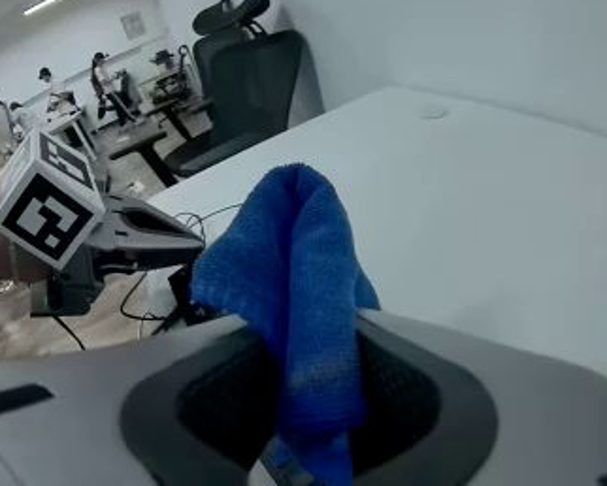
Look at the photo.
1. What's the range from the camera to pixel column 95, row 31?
That's 336.0 cm.
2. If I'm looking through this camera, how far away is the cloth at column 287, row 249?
About 10.8 cm from the camera.
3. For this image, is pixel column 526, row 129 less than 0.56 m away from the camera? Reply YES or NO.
YES
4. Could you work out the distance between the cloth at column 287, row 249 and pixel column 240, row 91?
Best guess: 114.3 cm.
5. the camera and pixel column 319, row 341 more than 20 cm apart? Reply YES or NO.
NO
